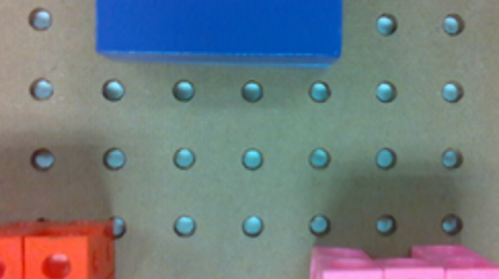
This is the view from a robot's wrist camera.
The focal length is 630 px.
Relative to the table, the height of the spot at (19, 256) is 3.9 cm.
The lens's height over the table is 23.7 cm.
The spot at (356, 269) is 3.6 cm above the table.
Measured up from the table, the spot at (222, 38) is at 3.0 cm.
